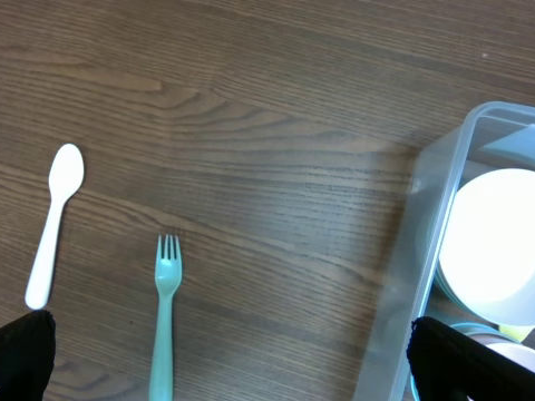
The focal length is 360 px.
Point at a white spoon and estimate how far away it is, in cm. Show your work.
Position in the image: (67, 168)
Edges: (29, 306), (74, 146)
Span in pixels = √((74 − 29)² + (306 − 146)²) = 166 px
Physical span ≈ 15.8 cm
Distance from the camera = focal length × physical span ÷ span in pixels = 360 × 15.8 ÷ 166 = 34.3 cm
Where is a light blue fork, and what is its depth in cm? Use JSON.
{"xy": [168, 262], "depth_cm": 33.8}
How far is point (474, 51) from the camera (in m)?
0.350
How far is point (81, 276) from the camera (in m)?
0.346
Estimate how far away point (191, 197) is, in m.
0.349
